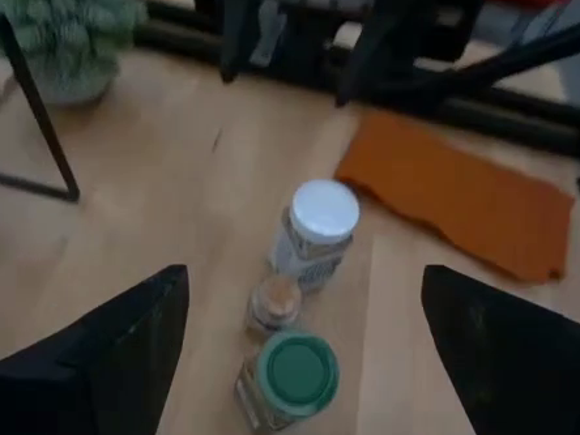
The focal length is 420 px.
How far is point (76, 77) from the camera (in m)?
0.37
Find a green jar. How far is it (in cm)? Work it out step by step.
Location: (288, 378)
Endpoints: (268, 340), (305, 418)
Span in the image = √((305 - 268)² + (418 - 340)²) = 86 px
Actual span ≈ 4.2 cm
Distance = focal length · actual span / span in the image = 420 · 4.2 / 86 = 20.5 cm
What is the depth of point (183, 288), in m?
0.10
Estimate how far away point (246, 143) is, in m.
0.43
